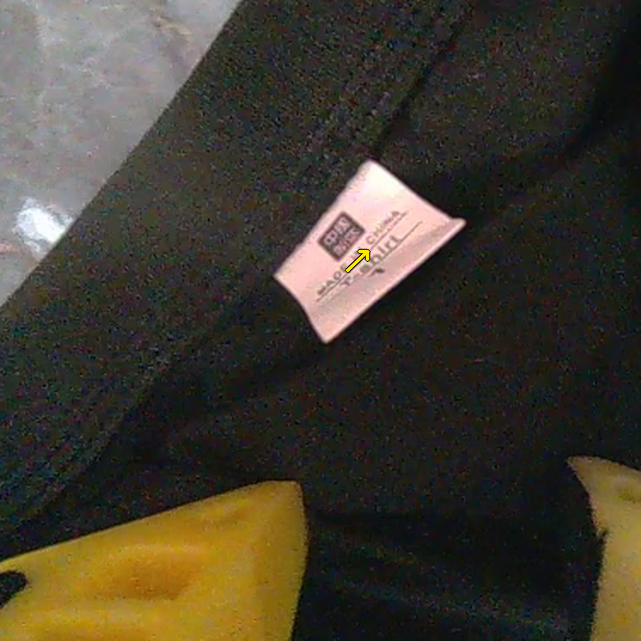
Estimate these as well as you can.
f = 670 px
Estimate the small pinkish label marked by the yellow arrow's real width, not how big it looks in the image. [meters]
That'd be about 0.013 m.
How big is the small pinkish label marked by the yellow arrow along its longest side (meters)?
My estimate is 0.021 m.
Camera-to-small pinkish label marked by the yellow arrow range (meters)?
0.087 m or so.
